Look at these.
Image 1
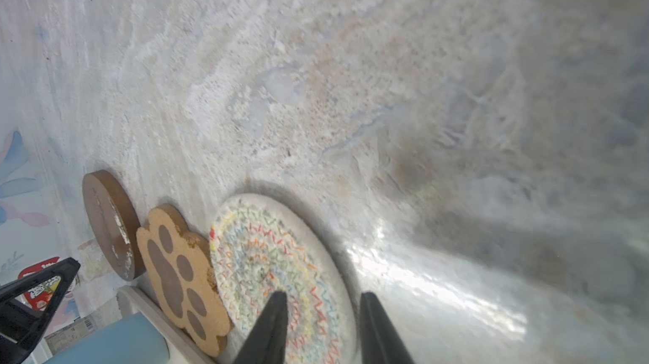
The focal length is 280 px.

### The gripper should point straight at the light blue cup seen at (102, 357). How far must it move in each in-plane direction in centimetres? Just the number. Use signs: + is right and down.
-19.9, 18.9

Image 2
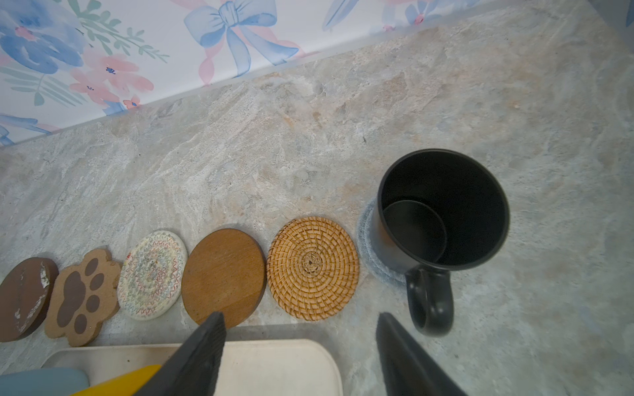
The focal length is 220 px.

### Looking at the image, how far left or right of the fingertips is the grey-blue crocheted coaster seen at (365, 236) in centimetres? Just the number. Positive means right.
7.5

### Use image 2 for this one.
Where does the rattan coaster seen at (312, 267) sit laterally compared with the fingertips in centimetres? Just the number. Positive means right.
1.6

